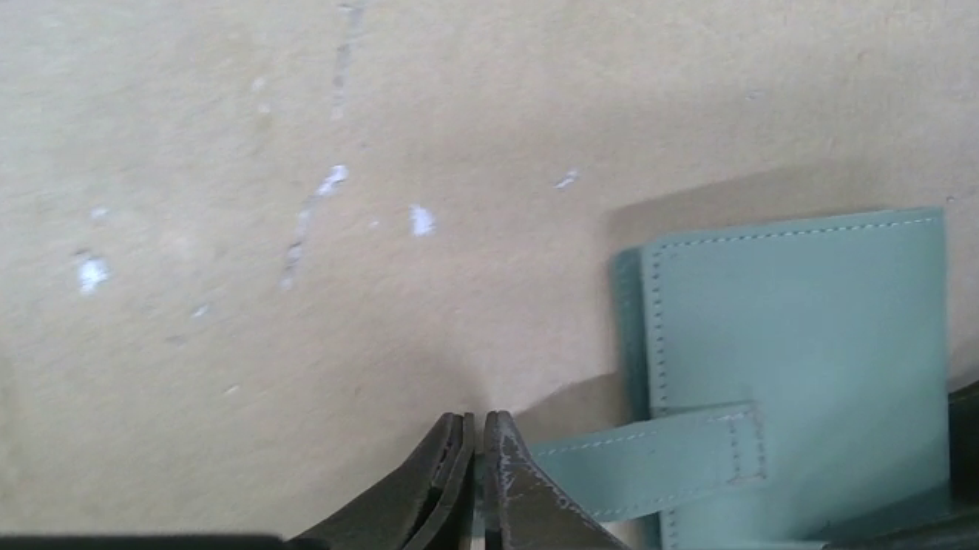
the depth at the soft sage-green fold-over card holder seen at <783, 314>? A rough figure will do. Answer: about 6 inches
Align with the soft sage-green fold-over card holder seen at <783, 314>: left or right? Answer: right
